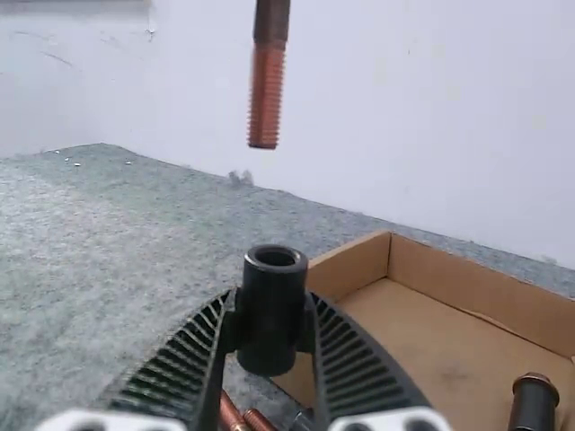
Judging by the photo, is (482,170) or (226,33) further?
(226,33)

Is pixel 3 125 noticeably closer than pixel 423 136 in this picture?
No

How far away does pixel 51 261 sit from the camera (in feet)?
1.035

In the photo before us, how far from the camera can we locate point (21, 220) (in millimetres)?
380

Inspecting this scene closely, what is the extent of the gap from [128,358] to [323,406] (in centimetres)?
18.1

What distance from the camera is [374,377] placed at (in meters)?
0.086

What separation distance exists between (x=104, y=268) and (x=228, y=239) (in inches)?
4.19

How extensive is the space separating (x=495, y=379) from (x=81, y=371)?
228 mm

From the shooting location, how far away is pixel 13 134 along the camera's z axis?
0.802 m

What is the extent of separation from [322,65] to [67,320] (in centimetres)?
34.7

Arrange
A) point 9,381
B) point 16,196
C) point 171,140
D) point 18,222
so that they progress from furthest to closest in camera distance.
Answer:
point 171,140, point 16,196, point 18,222, point 9,381

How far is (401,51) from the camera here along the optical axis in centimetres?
40.5

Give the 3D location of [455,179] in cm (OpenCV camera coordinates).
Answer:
(15.9, -3.7, 40.6)

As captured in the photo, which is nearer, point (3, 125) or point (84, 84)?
point (84, 84)

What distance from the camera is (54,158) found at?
571 mm

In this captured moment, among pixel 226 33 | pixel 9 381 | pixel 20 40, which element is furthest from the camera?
pixel 20 40

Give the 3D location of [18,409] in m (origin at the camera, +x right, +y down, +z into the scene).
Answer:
(-0.132, 0.092, 0.190)

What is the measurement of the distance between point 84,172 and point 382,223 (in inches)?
14.93

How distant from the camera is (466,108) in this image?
0.386 meters

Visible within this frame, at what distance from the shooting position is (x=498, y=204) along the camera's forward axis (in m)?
0.390

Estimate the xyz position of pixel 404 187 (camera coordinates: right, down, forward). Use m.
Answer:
(0.116, -0.031, 0.433)

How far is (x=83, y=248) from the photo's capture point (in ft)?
1.108

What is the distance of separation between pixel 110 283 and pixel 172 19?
38.8 cm
